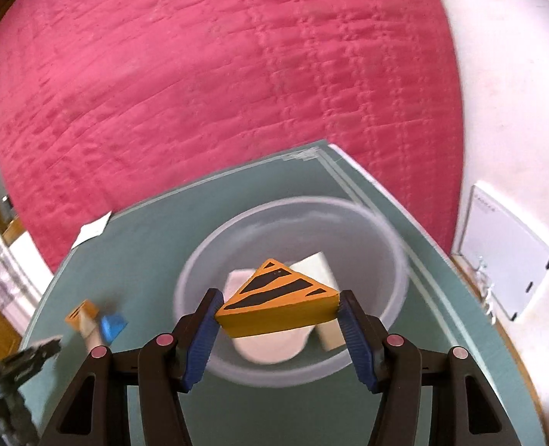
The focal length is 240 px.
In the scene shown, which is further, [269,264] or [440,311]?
[440,311]

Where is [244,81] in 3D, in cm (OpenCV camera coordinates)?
(-7.1, -32.7, 47.6)

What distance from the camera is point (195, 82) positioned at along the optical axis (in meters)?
0.46

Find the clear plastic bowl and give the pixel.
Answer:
[201,263]

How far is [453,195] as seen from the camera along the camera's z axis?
2.205ft

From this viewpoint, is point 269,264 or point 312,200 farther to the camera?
point 312,200

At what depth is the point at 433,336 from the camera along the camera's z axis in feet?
0.48

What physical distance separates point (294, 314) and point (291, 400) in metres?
0.10

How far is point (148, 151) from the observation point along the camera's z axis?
1.758ft

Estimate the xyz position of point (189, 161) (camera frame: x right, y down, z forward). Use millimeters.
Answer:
(-216, -156, 564)

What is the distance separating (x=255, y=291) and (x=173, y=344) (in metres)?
0.05

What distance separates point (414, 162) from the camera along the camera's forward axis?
596 millimetres

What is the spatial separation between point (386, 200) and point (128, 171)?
61.9cm

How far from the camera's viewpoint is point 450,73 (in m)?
0.45

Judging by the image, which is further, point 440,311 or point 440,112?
point 440,112

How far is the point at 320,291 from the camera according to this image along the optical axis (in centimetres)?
10.3

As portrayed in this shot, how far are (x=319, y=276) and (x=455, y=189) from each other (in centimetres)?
78.0

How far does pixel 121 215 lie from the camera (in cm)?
56.3
